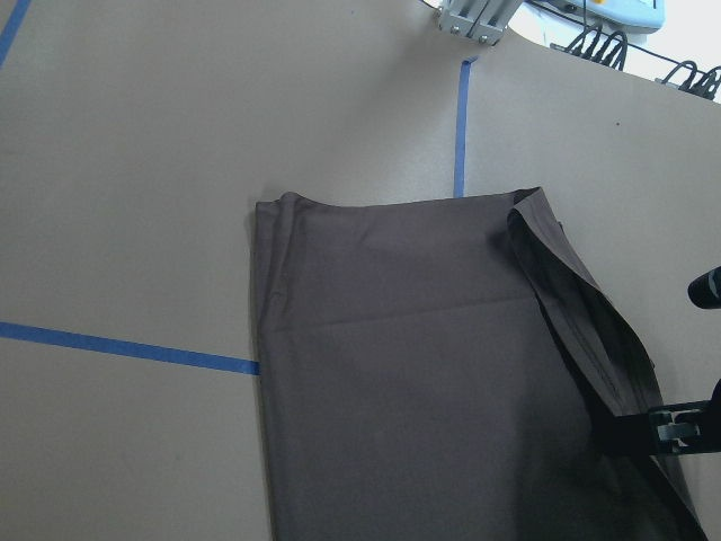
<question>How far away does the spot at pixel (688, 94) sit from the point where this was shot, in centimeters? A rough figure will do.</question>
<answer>63 cm or so.</answer>
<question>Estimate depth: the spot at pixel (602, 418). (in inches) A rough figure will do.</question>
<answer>The spot at pixel (602, 418) sits about 18 in away.</answer>
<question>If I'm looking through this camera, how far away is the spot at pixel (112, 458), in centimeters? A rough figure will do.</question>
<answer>Its depth is about 35 cm.</answer>
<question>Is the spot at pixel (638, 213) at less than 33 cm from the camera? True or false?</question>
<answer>false</answer>
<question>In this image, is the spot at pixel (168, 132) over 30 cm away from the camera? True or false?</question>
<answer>true</answer>
